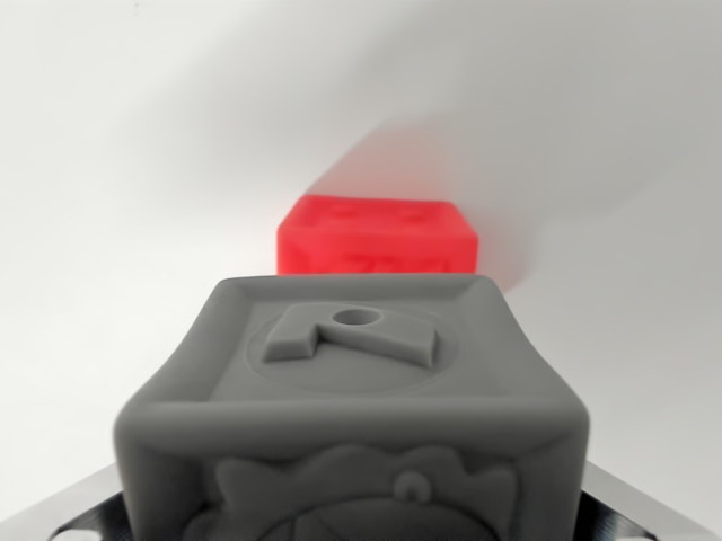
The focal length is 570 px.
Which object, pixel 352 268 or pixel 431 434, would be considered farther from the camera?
pixel 352 268

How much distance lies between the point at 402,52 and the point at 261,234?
0.257 feet

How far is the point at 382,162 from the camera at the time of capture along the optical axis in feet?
0.646

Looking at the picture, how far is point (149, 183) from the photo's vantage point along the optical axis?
0.199 m

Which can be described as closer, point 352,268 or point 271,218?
point 352,268

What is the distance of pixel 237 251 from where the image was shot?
206 mm

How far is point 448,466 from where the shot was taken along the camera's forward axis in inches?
2.76

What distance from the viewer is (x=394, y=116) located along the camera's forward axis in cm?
19.2

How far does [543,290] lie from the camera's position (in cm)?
21.0

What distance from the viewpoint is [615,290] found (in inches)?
8.25

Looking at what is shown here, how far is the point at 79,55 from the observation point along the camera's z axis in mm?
187

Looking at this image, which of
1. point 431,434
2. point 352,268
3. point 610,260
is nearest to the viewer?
point 431,434

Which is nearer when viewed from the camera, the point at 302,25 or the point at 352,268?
the point at 352,268

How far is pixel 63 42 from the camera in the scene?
186 millimetres

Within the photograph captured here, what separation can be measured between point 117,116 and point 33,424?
5.02 inches

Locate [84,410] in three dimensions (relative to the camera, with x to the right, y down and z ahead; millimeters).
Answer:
(-112, 54, 226)

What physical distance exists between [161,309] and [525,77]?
0.499ft

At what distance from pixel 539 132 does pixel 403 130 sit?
0.046 meters

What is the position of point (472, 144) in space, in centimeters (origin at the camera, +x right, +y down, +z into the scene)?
(3.5, -4.3, 19.5)

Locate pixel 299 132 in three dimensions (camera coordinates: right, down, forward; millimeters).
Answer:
(-24, -48, 194)

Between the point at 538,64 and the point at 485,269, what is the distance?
71mm

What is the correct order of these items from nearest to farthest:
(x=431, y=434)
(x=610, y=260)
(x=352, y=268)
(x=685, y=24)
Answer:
(x=431, y=434) → (x=352, y=268) → (x=685, y=24) → (x=610, y=260)

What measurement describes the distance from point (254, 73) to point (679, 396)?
0.197 metres
